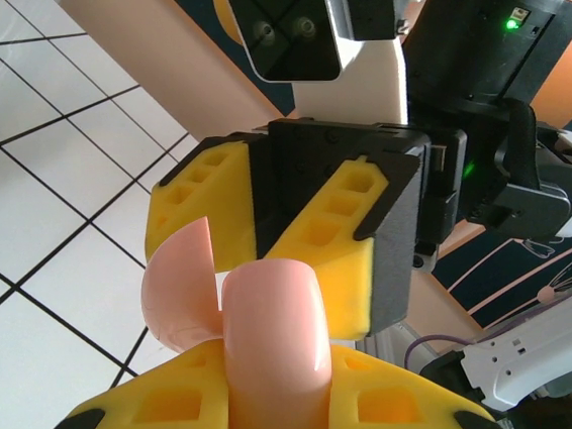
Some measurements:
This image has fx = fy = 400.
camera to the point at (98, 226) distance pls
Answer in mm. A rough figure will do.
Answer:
372
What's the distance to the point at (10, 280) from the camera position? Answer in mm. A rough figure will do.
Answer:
280
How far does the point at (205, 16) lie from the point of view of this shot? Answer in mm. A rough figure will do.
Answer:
619
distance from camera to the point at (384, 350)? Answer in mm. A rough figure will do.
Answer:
673
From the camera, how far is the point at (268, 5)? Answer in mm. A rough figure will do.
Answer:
143
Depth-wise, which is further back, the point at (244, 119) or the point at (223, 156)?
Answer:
point at (244, 119)
